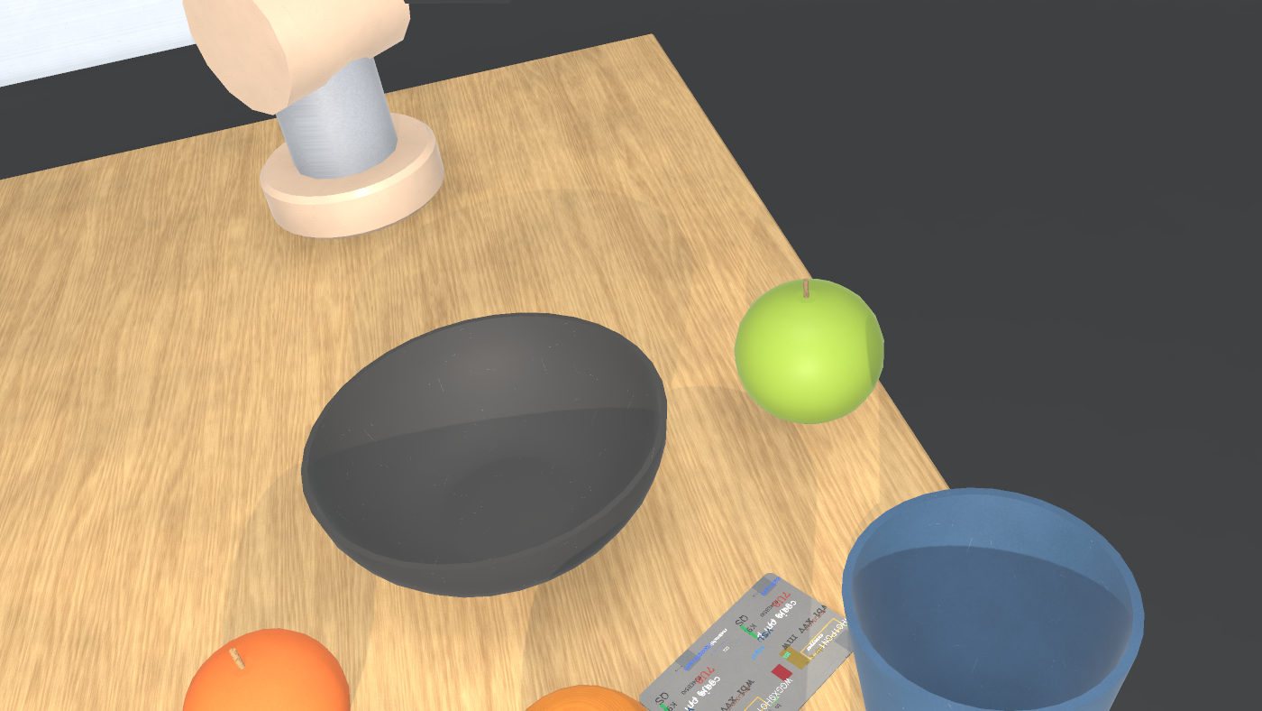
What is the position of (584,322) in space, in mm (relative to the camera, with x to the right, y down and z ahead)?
(-24, -17, 563)

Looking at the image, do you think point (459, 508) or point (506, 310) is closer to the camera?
point (459, 508)

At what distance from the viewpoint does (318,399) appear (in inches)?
25.14

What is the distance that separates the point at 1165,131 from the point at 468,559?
234.1 cm

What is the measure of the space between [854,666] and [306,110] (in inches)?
20.10

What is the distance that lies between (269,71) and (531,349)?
0.900 feet

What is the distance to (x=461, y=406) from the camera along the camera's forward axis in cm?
58.4

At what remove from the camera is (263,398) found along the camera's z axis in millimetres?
646

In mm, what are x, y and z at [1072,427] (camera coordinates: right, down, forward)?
(707, 115, 1772)

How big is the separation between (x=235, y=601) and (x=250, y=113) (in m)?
2.872

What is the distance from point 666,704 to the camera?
45.2 centimetres

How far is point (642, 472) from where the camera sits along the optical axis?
475 millimetres

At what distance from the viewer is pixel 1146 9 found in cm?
288.6

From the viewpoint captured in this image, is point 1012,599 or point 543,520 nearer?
point 1012,599

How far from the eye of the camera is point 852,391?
0.532 meters

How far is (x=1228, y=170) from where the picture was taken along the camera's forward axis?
2267 mm

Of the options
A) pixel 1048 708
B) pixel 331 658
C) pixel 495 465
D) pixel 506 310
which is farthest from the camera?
pixel 506 310
